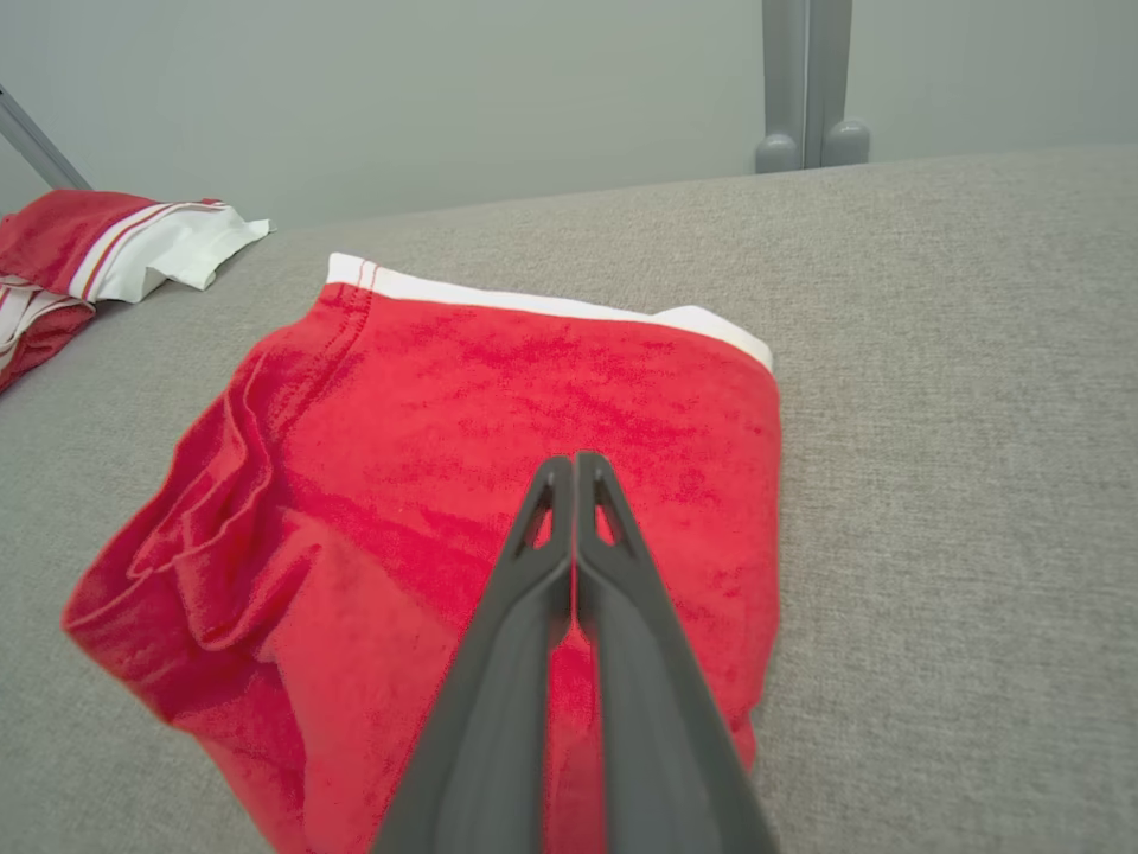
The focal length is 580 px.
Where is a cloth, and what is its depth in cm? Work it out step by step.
Pixel: (91, 247)
Edges: (31, 204), (91, 317)
Span in pixels = √((91 − 31)² + (317 − 204)²) = 128 px
Real span ≈ 8.0 cm
Distance from the camera = focal length × real span ÷ span in pixels = 580 × 8.0 ÷ 128 = 36.2 cm
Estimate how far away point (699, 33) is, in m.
0.482
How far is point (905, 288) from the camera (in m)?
0.207
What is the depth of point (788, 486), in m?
0.167
